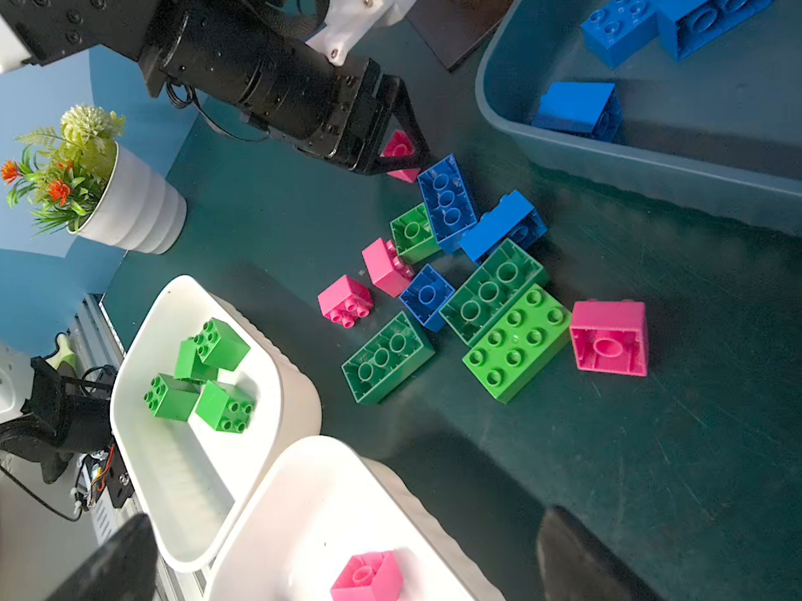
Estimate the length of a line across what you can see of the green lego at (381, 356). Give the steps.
Actual size ≈ 3.8 cm
Opposite edges: (369, 341), (402, 381)
Apparent size = √((402 − 369)² + (381 − 341)²) = 52 px
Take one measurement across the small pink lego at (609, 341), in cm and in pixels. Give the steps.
Actual size ≈ 3.8 cm
Opposite edges: (609, 302), (609, 372)
Apparent size = 372 − 302 = 70 px
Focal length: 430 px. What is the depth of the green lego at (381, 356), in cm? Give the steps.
Distance = focal length × actual size / apparent size = 430 × 3.8 / 52 = 31.4 cm
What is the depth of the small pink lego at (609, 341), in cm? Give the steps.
Distance = focal length × actual size / apparent size = 430 × 3.8 / 70 = 23.3 cm
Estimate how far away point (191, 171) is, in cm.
66.5
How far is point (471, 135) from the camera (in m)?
0.347
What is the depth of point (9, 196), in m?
0.524
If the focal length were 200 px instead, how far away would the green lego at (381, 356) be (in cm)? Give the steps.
Distance = focal length × actual size / apparent size = 200 × 3.8 / 52 = 14.6 cm
